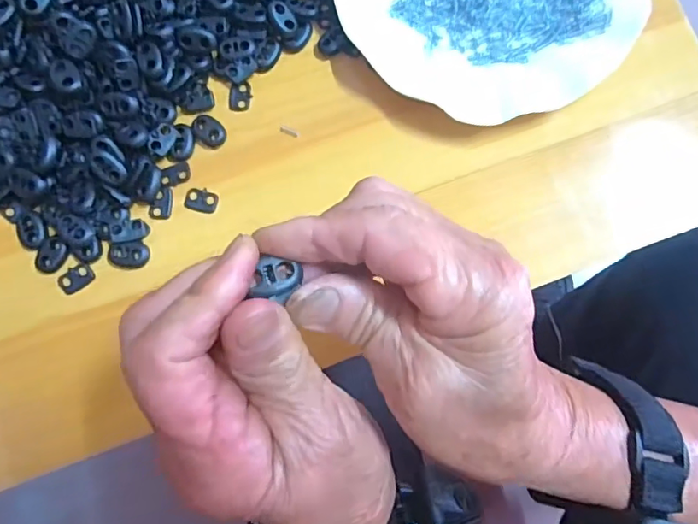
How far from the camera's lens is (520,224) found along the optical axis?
301 millimetres

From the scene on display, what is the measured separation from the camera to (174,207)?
1.047 feet

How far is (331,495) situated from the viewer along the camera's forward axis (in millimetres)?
181

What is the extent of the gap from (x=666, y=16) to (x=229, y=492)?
13.47 inches

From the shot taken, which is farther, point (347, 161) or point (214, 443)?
point (347, 161)

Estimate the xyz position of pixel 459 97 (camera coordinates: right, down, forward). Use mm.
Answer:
(64, -96, 294)

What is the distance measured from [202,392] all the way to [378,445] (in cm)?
6.5

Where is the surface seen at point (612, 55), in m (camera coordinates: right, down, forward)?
(0.151, -0.119, 0.282)

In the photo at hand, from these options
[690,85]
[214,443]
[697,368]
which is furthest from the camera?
[697,368]

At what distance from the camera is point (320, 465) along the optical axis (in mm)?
175

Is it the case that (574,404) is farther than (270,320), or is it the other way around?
(574,404)

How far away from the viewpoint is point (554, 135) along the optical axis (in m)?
0.298

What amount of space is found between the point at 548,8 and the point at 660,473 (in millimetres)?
257

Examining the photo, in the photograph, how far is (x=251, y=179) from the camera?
12.43 inches

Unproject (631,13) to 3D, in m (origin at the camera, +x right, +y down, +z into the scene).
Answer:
(0.164, -0.144, 0.280)

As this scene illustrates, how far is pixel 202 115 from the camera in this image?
31.9cm

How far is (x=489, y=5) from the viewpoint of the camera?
0.991 ft

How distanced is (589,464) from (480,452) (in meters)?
0.047

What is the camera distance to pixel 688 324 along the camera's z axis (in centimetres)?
34.7

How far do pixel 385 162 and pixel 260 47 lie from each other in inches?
4.09

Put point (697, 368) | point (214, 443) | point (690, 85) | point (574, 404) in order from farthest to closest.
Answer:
point (697, 368), point (690, 85), point (574, 404), point (214, 443)

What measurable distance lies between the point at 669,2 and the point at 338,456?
0.323 metres

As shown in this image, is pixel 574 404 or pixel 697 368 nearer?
pixel 574 404
